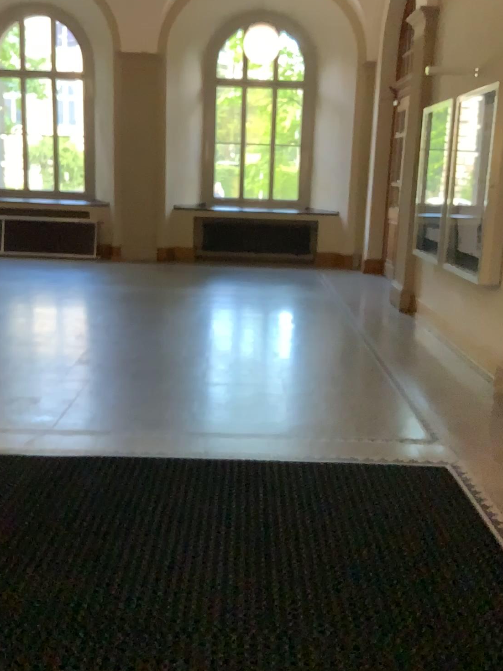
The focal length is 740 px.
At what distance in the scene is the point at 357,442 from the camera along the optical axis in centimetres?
418

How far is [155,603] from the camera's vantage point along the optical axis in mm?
2587

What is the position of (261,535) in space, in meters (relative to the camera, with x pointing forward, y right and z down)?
(3.08, 0.04, 0.83)

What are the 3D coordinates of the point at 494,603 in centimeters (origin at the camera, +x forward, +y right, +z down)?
(266, 87, 96)

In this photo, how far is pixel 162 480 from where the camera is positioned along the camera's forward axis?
360 cm

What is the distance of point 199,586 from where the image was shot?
2698 millimetres

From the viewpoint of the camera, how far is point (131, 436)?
4.17 m

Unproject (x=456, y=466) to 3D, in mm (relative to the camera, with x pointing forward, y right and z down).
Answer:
(3880, 1077, 689)

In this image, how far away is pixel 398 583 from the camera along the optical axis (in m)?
2.77

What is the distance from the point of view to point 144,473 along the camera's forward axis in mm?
3684

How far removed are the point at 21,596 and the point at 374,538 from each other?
140 cm

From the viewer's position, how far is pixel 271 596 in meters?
2.64

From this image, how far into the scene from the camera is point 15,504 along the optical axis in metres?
3.30
